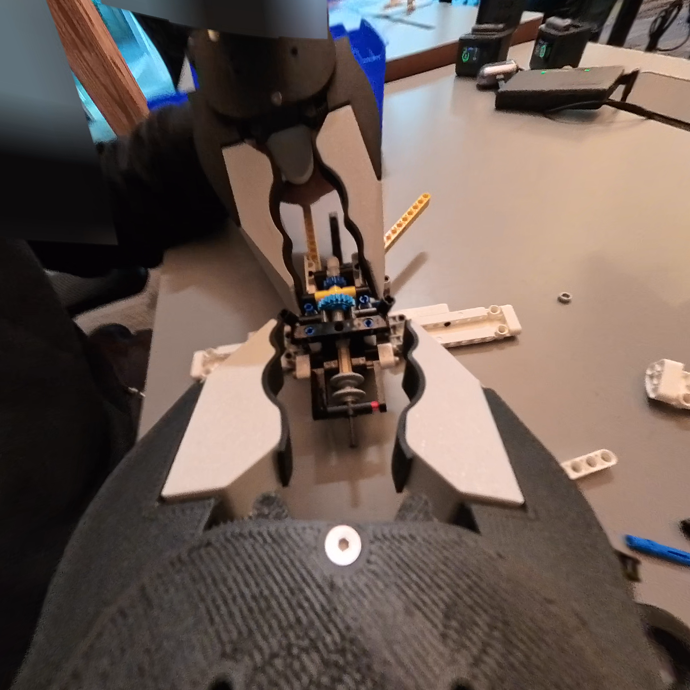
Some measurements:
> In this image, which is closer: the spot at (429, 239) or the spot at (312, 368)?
The spot at (312, 368).
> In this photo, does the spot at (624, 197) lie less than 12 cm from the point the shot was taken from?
No.
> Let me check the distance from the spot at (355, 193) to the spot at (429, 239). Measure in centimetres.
13.7 cm.
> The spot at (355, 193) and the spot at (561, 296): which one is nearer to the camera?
The spot at (355, 193).
